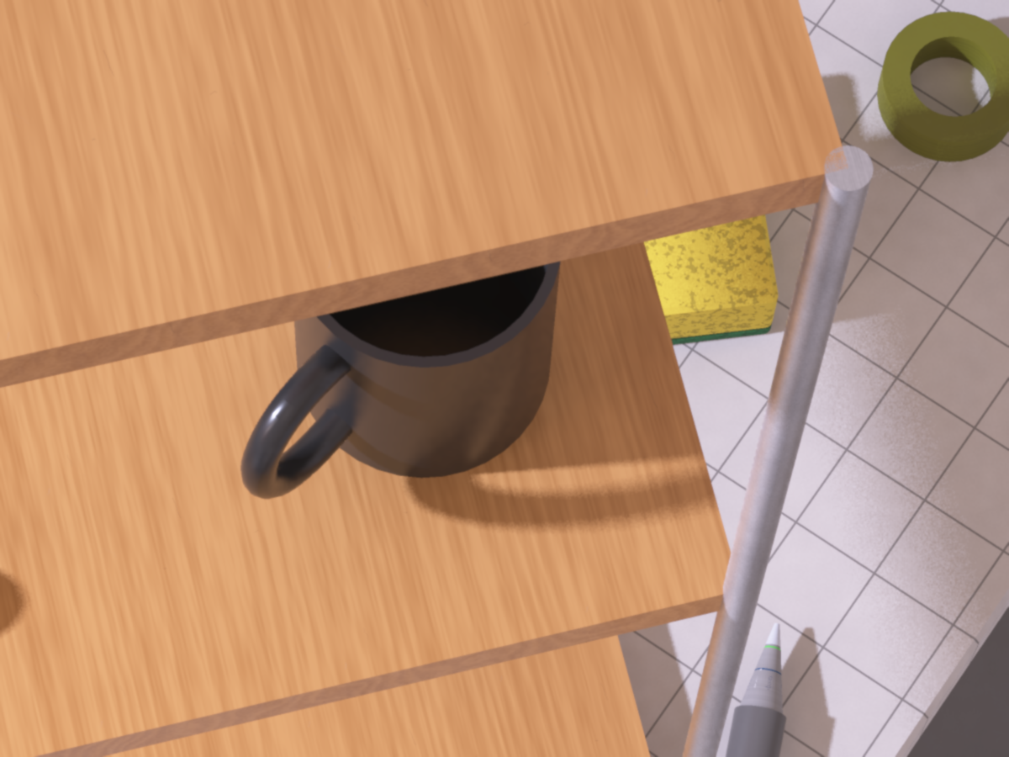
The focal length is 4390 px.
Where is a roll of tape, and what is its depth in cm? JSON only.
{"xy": [930, 124], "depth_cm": 160.6}
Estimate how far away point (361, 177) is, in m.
0.931
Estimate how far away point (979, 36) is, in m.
1.618
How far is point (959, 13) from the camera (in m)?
1.621
